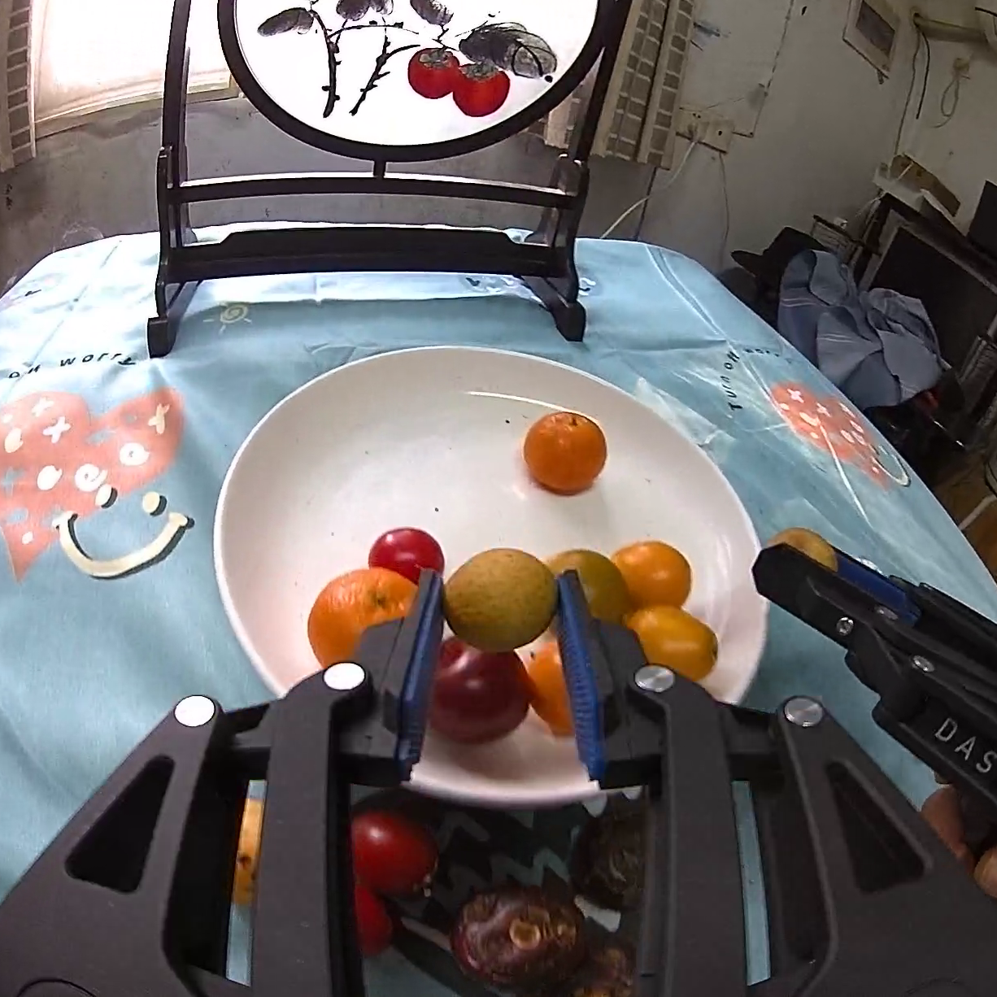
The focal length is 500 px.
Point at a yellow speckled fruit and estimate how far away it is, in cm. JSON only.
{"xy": [498, 602], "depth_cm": 10.7}
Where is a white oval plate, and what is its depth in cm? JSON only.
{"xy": [404, 437], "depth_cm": 27.7}
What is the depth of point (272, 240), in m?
0.353
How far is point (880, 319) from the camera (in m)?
0.927
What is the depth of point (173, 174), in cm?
27.7
